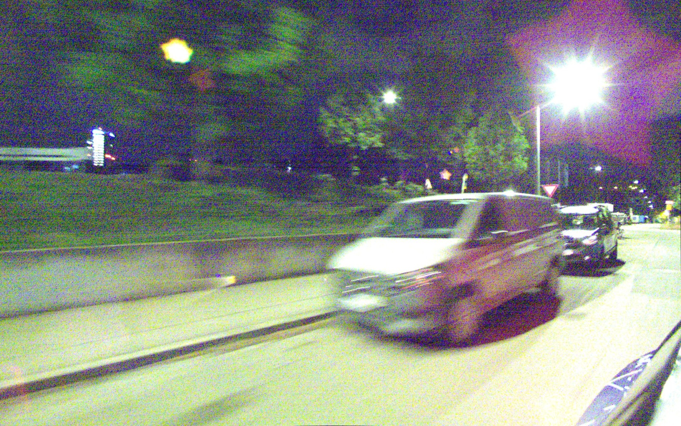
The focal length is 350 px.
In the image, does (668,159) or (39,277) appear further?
(668,159)

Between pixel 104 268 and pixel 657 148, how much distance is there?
53.0 meters

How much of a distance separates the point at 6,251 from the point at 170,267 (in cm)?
220

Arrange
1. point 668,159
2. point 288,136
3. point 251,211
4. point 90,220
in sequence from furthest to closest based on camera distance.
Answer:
point 668,159, point 288,136, point 251,211, point 90,220

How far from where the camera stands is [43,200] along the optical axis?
6.81 metres

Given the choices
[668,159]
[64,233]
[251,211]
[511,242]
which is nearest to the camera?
[511,242]

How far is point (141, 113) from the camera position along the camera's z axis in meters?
7.69

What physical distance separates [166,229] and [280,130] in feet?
14.9

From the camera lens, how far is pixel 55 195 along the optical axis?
23.6 feet

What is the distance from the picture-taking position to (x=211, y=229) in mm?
7330

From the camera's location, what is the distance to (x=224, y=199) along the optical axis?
8377 mm

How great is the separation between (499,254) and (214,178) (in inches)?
327

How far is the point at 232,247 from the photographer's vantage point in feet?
23.2

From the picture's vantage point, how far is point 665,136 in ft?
128

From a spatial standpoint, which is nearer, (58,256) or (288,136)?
(58,256)

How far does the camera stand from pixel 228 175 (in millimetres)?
9283

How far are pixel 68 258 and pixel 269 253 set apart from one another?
3.46 m

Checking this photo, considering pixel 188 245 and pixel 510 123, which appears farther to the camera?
pixel 510 123

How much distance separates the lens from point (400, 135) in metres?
15.6

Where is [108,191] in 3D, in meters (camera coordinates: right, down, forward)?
(-5.05, -0.37, 7.81)

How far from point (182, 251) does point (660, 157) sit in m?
55.6

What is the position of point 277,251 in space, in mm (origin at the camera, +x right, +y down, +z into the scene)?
(-1286, 897, 7737)

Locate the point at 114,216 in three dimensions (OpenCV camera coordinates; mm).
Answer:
(-4300, 137, 6818)
